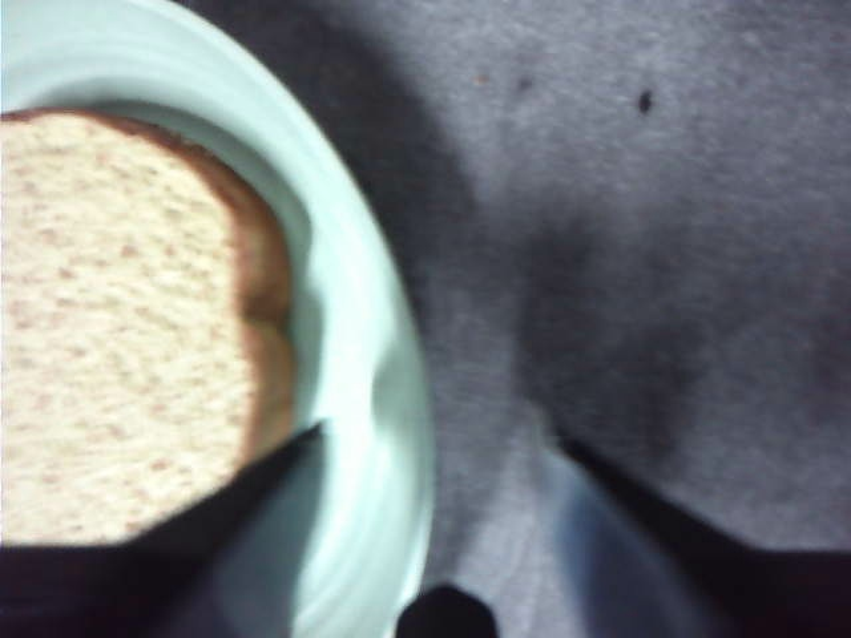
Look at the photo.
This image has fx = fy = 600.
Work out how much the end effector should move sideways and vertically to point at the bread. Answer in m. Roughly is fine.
Shift it 0.07 meters left and 0.01 meters up.
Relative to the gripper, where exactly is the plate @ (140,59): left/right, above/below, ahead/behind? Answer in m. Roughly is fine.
Estimate: 0.07 meters left, 0.08 meters up and 0.04 meters forward.
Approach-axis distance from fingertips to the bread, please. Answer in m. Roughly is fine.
Approx. 0.02 meters.
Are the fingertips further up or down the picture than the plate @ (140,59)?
In the picture, the fingertips appear further down.
